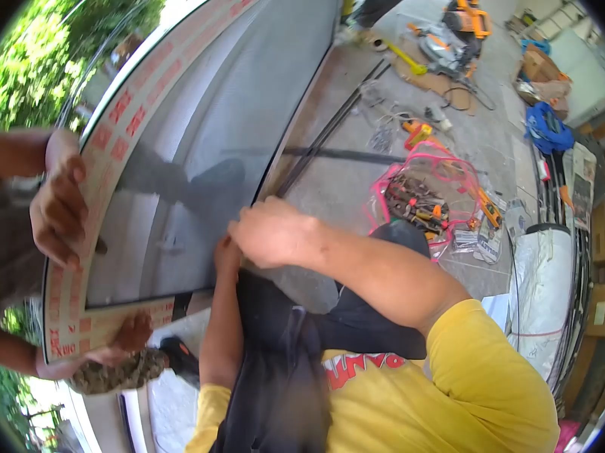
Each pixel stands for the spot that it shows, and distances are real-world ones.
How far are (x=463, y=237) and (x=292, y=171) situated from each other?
673 millimetres

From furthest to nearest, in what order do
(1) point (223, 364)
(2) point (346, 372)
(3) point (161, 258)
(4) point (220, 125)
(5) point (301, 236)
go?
(4) point (220, 125) → (3) point (161, 258) → (1) point (223, 364) → (2) point (346, 372) → (5) point (301, 236)

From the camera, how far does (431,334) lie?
9.15 inches

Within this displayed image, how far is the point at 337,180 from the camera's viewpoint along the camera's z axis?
2.582 feet

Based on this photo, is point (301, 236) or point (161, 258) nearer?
point (301, 236)

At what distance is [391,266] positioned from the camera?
0.25 metres

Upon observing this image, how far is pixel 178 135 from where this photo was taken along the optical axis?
0.78m

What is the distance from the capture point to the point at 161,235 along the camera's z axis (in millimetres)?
739

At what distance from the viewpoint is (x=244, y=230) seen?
28.3cm

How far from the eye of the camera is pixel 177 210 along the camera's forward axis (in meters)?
0.78

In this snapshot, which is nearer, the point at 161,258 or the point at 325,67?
the point at 161,258

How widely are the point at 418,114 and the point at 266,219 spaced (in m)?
0.87

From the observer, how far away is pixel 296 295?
28.05 inches

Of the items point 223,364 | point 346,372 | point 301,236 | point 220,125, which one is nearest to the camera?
point 301,236

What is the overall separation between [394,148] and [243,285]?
0.70 metres

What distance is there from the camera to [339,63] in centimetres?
85.7

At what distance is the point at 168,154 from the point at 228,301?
0.65 m

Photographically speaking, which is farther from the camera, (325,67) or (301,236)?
(325,67)

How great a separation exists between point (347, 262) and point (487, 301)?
825mm

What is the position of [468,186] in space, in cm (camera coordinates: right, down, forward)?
(53.2, -13.1, 59.9)

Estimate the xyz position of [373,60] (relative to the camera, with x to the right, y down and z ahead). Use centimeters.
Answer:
(33.3, -79.1, 85.7)

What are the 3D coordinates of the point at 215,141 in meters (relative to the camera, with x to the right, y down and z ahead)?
(-0.349, -0.341, 0.843)

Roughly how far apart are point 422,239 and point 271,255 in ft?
0.80
